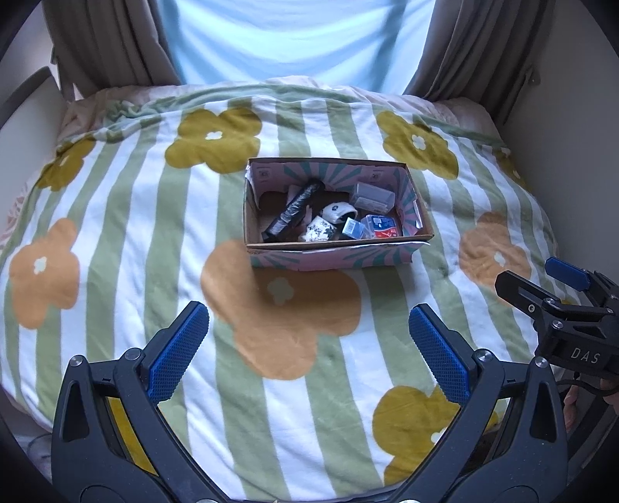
Of pixel column 387, row 298 and pixel column 383, row 86, which is a longer way from the camera? Pixel column 383, row 86.
Determine the distance from pixel column 387, row 298 to the box at column 333, row 259. I need it in inches. No need to be exact. 5 in.
How much is the distance from pixel column 449, row 382 to the blanket at column 116, row 232 (inches)? No need to be exact. 22 in.
